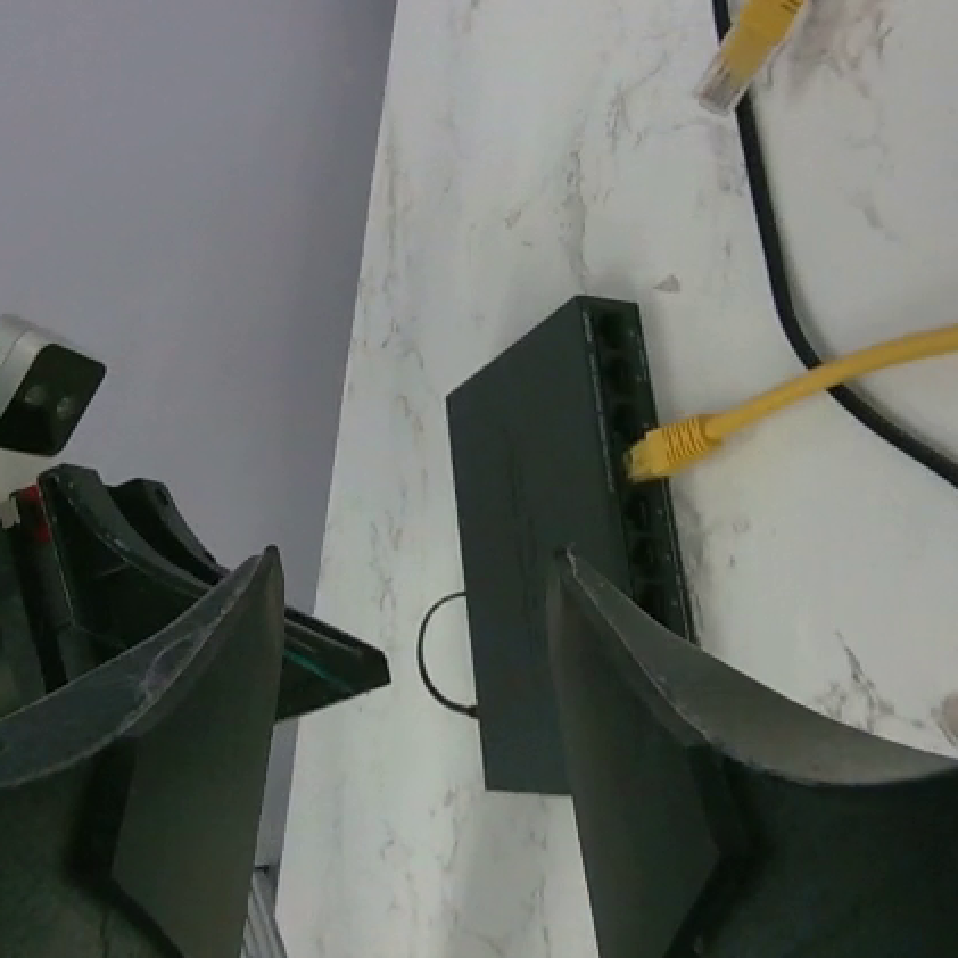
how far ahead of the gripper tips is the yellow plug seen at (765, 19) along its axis 155 millimeters ahead.
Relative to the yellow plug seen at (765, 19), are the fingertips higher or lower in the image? In the image, the fingertips appear lower than the yellow plug seen at (765, 19).
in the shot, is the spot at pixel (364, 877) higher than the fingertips No.
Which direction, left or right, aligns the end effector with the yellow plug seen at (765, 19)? Right, as far as I can tell.
